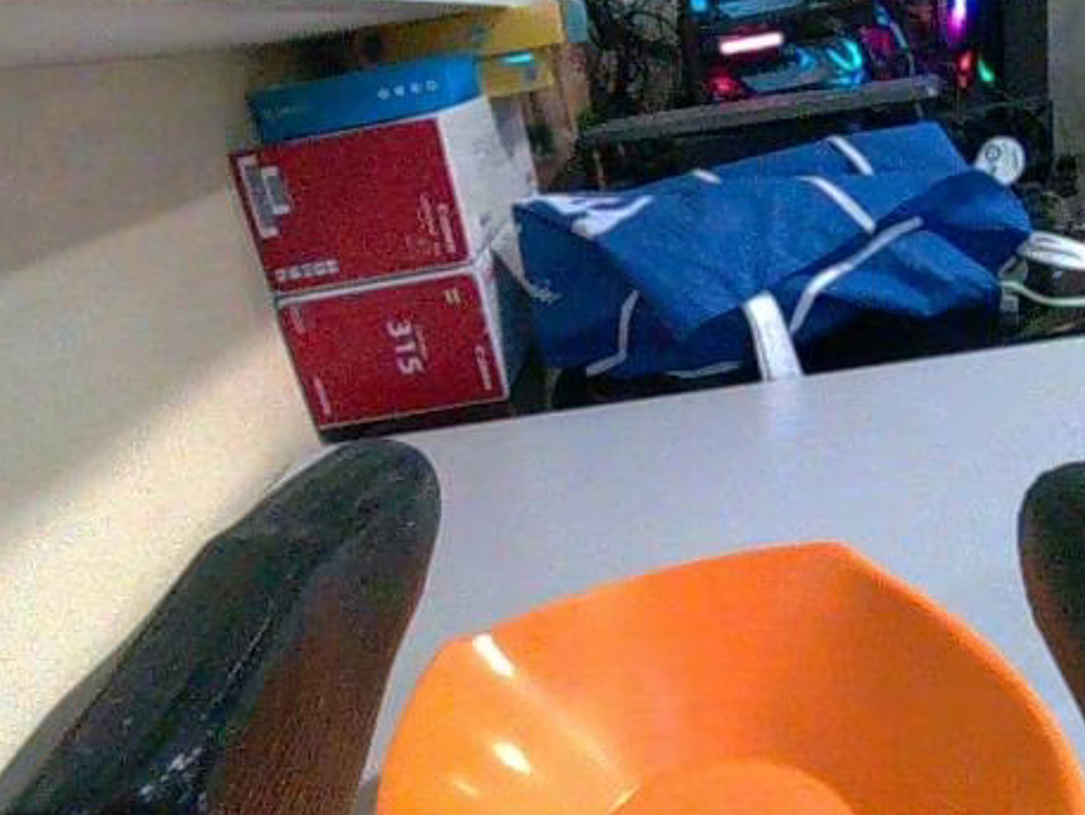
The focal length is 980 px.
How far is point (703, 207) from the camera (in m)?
0.683
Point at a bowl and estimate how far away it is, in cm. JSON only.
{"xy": [746, 773], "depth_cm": 32.5}
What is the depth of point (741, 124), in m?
0.992
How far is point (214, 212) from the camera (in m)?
0.636
